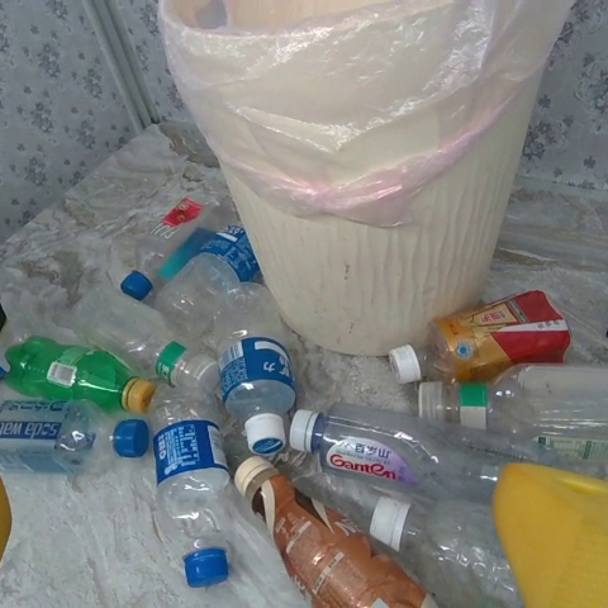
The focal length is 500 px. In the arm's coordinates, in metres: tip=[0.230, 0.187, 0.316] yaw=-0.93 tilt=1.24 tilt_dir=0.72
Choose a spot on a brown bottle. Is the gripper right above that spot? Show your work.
Brown bottle: at (327, 551)
Where the gripper would land: below the picture
Error right in the picture ≈ -0.006 m
Error up in the picture ≈ 0.067 m
Picture right, in the arm's axes = (cos(yaw), sin(yaw)) = (cos(-0.93), sin(-0.93)) = (0.598, -0.802)
Picture up, in the arm's axes = (-sin(yaw), cos(yaw)) = (0.802, 0.598)
Move = error right × picture right + error up × picture up = -0.006 × (0.598, -0.802) + 0.067 × (0.802, 0.598) = (0.050, 0.045) m
Target = tip + move = (0.230, 0.187) + (0.050, 0.045) = (0.280, 0.232) m
Length of the move = √(0.050² + 0.045²) = 0.067 m
Lined up (within 0.02 m)? 0.067 ≥ 0.02, so no
